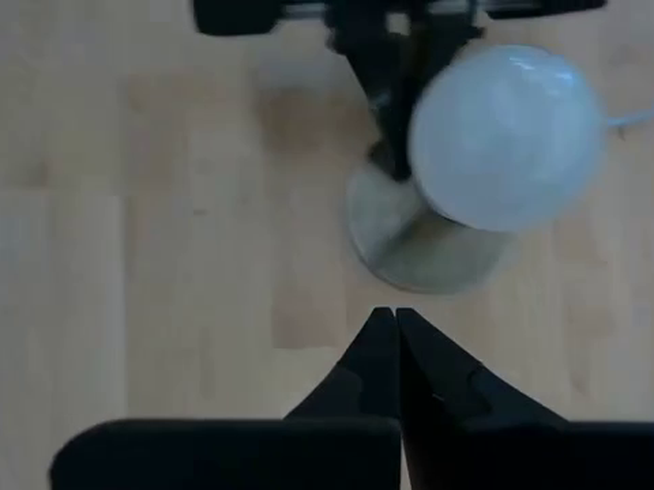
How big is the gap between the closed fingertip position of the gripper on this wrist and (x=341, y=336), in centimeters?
16.1

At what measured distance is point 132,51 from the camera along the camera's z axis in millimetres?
290

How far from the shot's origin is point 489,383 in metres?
0.07

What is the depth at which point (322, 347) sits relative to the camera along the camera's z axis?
0.27m

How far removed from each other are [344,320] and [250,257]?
0.226 feet

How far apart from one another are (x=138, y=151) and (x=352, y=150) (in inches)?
5.30

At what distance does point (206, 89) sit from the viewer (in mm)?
286

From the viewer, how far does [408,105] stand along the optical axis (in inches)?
8.99

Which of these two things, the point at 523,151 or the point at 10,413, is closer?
the point at 523,151

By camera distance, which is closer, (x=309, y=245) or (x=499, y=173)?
(x=499, y=173)

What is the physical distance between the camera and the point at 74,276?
0.28 metres

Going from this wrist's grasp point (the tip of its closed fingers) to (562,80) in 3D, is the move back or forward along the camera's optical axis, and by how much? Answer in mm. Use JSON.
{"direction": "forward", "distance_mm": 20}

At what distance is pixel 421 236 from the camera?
0.27 m

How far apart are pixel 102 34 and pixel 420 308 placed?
269 mm

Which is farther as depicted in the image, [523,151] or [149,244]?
[149,244]

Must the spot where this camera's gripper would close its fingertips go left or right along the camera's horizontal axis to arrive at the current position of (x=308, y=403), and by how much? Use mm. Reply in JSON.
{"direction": "left", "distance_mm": 19}

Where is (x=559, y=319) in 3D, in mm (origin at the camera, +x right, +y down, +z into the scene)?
(143, 46, 262)

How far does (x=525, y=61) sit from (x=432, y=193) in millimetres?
49

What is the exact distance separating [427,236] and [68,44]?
26.1 cm

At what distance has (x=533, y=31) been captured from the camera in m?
0.28

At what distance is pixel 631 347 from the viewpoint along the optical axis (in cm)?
25.8

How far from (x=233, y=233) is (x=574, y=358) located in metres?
0.22

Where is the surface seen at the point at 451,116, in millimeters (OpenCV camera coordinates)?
(39, -40, 135)

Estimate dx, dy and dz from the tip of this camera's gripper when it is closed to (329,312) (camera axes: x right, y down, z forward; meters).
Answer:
(-0.015, 0.022, 0.159)

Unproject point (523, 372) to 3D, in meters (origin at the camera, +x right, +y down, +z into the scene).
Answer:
(0.119, 0.077, 0.259)
